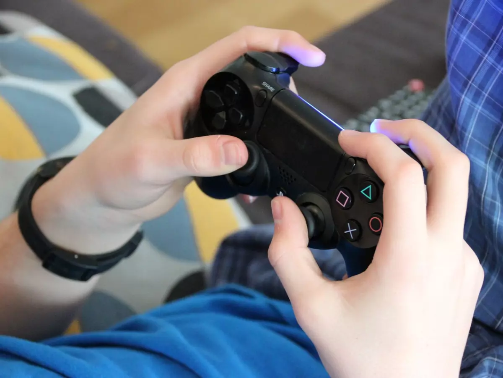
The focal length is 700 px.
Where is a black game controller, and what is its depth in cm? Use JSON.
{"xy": [291, 154], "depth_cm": 39.9}
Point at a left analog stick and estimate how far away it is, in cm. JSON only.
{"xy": [248, 166], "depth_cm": 40.8}
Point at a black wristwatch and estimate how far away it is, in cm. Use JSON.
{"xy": [57, 253], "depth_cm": 46.6}
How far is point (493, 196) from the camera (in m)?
0.424
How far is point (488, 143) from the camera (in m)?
0.427
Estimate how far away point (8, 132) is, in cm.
55.6
